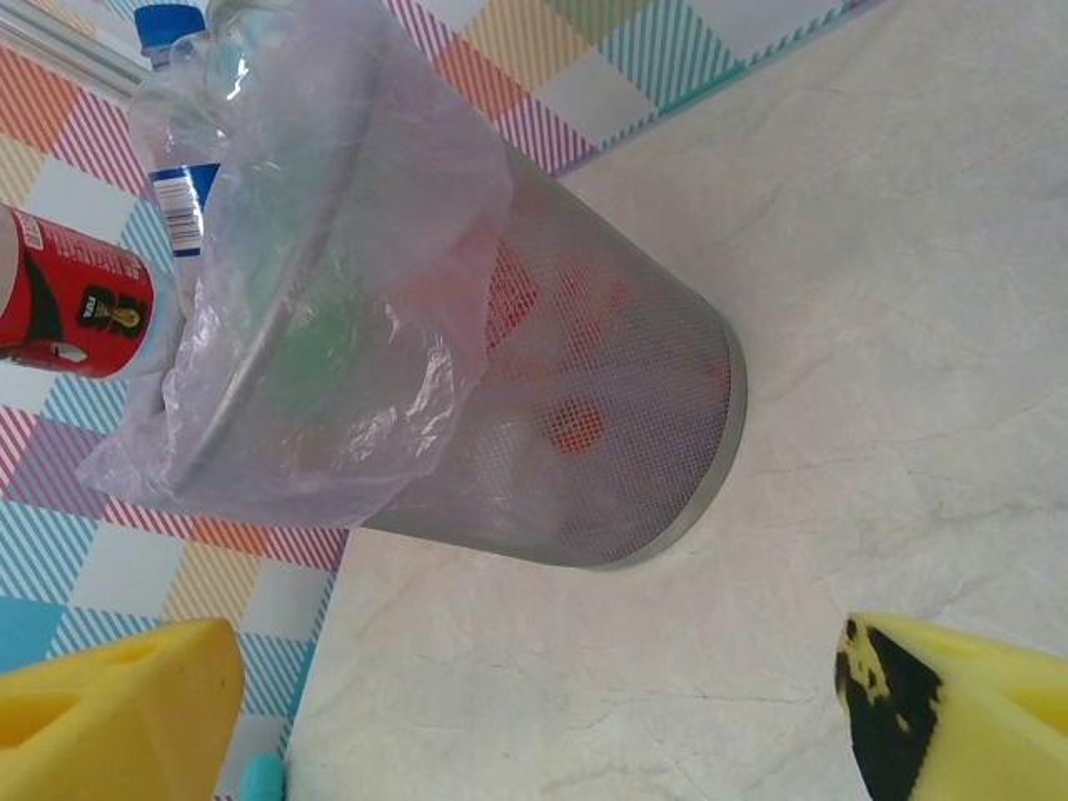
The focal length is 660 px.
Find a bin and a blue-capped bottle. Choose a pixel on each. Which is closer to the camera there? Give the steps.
Bin: pixel (618, 419), depth ≈ 34.3 cm
Blue-capped bottle: pixel (172, 30), depth ≈ 30.4 cm
Comparison: 30.4 < 34.3
Closer: blue-capped bottle
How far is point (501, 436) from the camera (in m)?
0.316
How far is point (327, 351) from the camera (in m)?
0.242
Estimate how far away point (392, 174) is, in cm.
23.3
